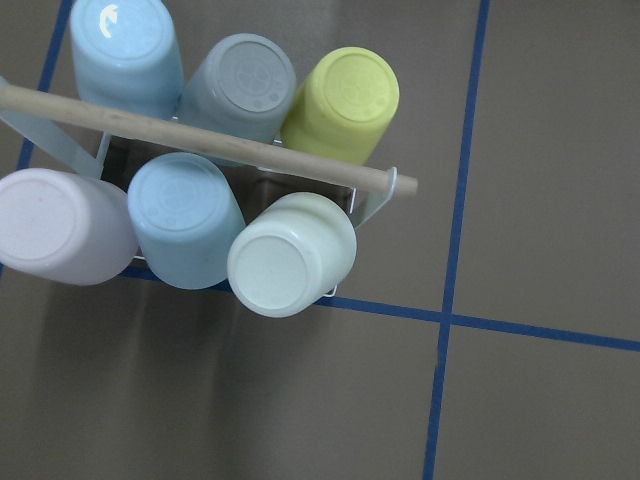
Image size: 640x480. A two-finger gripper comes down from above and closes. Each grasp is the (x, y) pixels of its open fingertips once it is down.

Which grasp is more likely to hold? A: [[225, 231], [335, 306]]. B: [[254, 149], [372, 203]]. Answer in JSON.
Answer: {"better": "A", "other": "misses"}

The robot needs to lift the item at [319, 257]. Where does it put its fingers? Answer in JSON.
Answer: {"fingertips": [[241, 206], [318, 323]]}

